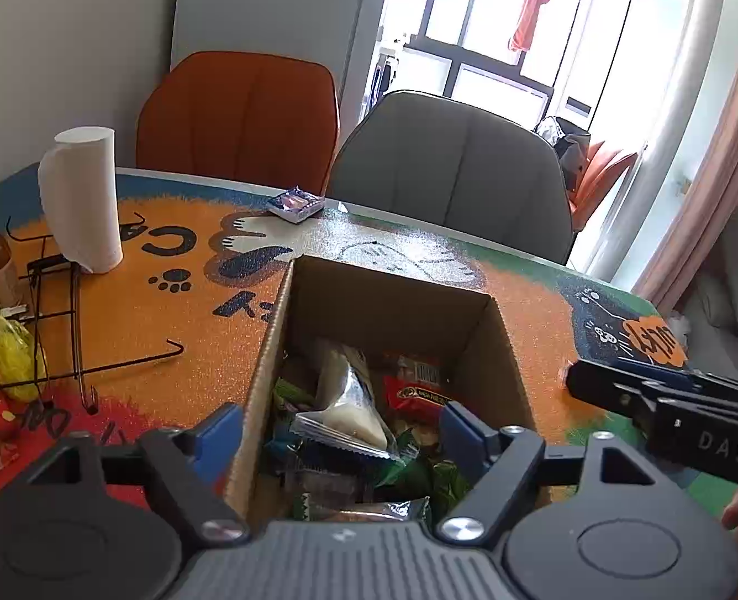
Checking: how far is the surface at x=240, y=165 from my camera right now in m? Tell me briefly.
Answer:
Close to 0.887 m.
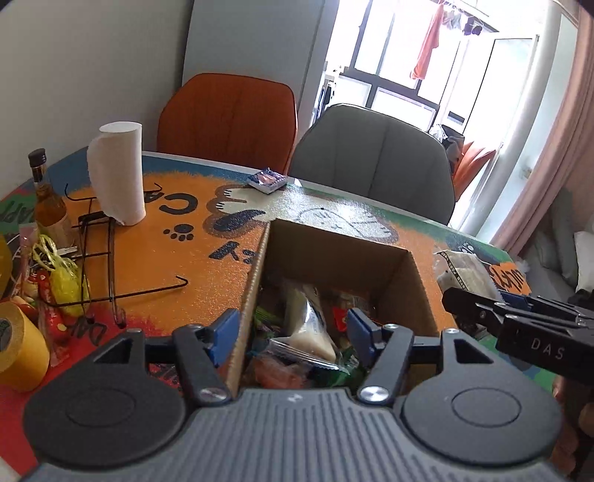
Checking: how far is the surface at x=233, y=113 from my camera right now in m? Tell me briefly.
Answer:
Close to 0.825 m.
